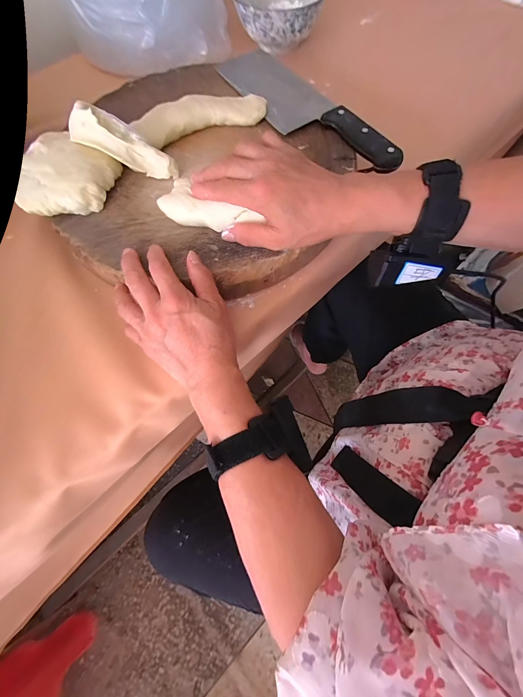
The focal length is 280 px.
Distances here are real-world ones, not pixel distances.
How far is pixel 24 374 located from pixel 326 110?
0.445 m

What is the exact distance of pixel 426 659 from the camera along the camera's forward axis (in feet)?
0.375

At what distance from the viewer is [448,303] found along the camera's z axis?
1.369ft

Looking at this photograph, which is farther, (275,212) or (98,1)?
(98,1)

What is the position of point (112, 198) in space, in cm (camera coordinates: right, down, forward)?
(-16.3, -16.5, 30.8)

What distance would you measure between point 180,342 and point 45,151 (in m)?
0.253

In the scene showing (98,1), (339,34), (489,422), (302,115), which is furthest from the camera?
(339,34)

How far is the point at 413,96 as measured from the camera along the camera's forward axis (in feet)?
1.969

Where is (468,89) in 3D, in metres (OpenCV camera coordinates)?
(0.428, -0.536, 0.579)

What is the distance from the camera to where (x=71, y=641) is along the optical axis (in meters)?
0.722

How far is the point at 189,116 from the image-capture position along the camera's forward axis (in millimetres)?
326

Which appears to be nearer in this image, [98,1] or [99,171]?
[99,171]

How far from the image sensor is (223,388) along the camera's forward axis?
0.748 ft

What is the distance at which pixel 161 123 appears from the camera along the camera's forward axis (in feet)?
1.062

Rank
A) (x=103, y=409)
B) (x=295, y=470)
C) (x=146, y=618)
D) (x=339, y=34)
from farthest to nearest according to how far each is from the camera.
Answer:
1. (x=146, y=618)
2. (x=339, y=34)
3. (x=103, y=409)
4. (x=295, y=470)

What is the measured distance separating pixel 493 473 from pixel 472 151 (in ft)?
2.865

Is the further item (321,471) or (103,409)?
(321,471)

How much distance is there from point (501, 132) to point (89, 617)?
161.9 centimetres

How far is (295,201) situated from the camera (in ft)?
0.772

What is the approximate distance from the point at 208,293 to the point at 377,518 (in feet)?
0.785

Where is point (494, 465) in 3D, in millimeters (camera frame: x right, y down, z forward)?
(129, 65, 155)

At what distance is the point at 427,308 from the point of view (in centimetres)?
42.6

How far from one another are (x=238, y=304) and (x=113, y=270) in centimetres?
12.7
